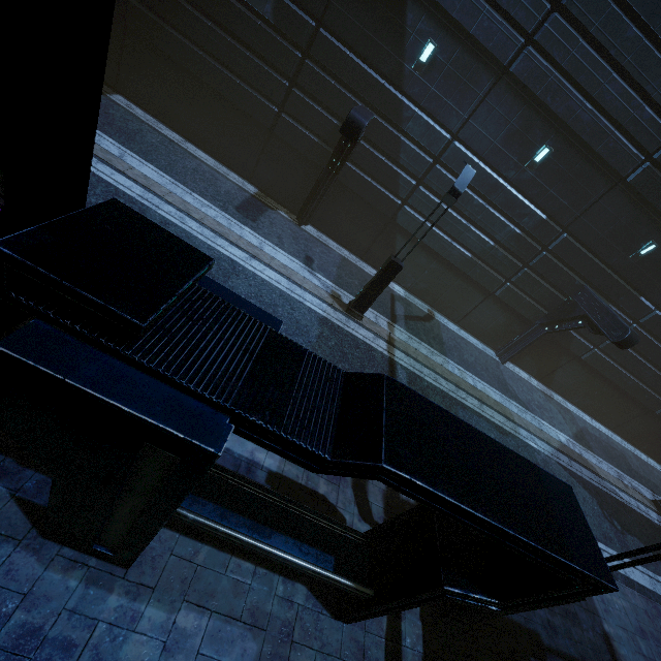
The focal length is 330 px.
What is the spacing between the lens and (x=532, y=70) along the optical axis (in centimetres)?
1082

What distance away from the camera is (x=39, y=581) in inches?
150

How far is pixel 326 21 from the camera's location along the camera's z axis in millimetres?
11039

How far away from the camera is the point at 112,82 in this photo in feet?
42.7

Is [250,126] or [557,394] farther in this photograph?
[557,394]

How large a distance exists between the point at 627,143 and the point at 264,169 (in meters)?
13.4

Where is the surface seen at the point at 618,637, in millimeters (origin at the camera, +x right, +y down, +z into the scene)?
(7289, 7786, 8375)

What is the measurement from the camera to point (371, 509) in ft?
22.5

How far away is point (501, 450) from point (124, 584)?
194 inches

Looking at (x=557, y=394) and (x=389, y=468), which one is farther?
(x=557, y=394)

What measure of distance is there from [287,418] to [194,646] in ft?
12.2

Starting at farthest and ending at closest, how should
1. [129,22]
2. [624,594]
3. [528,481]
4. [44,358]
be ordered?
[129,22]
[624,594]
[528,481]
[44,358]

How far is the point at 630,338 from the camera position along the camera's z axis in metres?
11.8

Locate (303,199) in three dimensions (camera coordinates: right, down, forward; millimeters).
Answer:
(-1201, -5732, 14500)

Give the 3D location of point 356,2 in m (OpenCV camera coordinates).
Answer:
(0.85, -10.59, 10.67)

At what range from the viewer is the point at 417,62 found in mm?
11297

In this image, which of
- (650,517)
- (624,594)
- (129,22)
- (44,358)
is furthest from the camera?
(650,517)

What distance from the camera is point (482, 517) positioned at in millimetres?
2910

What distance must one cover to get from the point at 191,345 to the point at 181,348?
0.31ft

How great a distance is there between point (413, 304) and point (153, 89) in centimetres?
1384

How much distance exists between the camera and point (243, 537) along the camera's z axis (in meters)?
4.32

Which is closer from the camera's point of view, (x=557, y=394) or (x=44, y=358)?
(x=44, y=358)

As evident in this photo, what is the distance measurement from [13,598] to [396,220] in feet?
47.6
